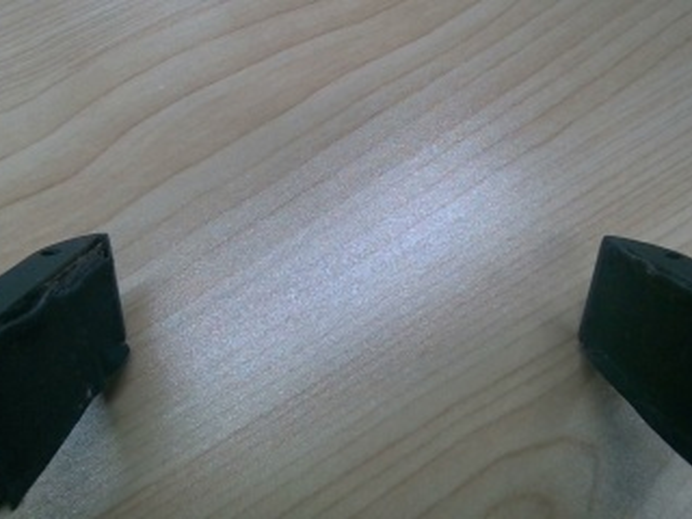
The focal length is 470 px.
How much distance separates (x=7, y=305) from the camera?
0.06 metres

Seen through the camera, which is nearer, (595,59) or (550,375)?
(550,375)

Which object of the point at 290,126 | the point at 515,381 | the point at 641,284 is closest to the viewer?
the point at 641,284

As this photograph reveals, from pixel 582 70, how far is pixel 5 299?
141mm

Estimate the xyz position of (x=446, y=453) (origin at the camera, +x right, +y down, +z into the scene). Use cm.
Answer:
(1.9, 3.7, 9.0)

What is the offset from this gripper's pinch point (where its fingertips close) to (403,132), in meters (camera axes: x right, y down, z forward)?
(0.015, -0.027, 0.010)

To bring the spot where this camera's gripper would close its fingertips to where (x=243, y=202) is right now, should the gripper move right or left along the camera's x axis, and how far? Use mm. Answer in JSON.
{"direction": "left", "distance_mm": 23}

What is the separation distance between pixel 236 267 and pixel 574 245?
76 mm

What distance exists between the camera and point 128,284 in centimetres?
9.9

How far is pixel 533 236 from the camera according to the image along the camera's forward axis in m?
0.11

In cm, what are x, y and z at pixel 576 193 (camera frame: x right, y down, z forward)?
(5.5, -1.6, 11.4)

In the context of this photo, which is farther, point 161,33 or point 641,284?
point 161,33

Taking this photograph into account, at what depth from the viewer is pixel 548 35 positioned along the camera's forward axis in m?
0.13

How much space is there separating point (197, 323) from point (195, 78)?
66mm

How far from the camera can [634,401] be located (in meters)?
0.08

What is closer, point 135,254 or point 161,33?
point 135,254

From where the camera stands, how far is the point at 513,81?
127 millimetres

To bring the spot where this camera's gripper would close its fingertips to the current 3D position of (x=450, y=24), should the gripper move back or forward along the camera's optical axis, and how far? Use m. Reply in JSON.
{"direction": "forward", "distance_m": 0.026}

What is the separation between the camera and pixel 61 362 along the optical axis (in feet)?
0.22

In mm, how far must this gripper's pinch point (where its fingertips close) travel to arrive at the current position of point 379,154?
24

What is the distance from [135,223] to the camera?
10.4 centimetres

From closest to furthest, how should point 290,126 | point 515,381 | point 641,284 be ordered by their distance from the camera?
point 641,284
point 515,381
point 290,126

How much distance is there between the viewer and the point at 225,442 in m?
0.09

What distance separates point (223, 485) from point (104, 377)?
0.097ft

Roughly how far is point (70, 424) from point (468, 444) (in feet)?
0.23

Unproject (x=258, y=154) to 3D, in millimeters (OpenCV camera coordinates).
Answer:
(-21, -25, 113)

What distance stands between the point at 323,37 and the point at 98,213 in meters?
0.07
